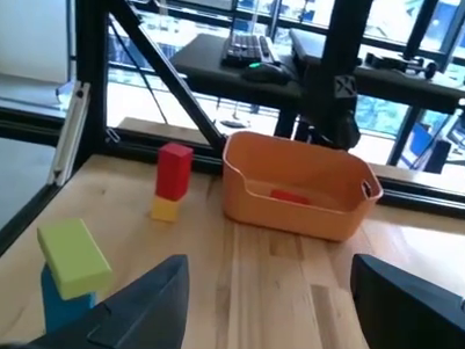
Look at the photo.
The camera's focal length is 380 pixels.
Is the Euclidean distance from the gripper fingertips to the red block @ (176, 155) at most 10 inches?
No
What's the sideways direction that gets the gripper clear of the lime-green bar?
right
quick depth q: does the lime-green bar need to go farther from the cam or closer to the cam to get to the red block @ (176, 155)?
farther
